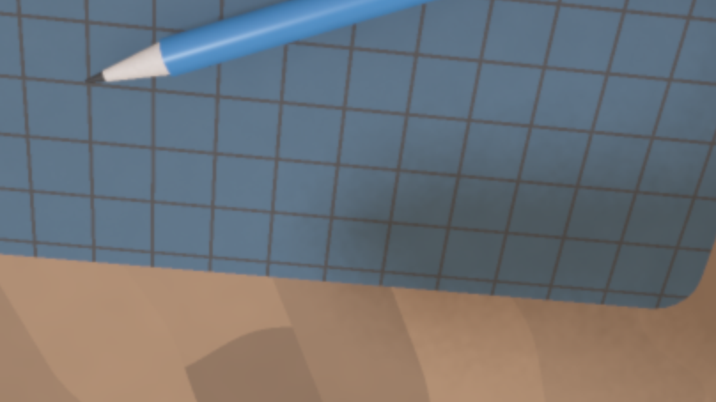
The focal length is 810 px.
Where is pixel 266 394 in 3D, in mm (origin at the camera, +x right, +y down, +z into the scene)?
(-21, 45, 190)

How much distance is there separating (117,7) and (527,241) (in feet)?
0.31

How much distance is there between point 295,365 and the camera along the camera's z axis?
186 mm

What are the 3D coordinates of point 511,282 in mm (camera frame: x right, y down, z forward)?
(33, 17, 176)

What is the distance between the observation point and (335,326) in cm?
18.1

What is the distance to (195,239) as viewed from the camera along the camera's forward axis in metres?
0.17

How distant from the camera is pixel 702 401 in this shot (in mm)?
194

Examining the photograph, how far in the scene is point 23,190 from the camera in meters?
0.16

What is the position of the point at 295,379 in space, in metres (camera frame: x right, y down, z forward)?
(-0.014, 0.041, 0.188)

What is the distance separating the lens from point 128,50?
0.486 feet

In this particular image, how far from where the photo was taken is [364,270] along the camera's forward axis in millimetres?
173

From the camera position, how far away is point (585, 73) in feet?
0.50

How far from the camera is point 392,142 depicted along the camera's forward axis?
15.9cm
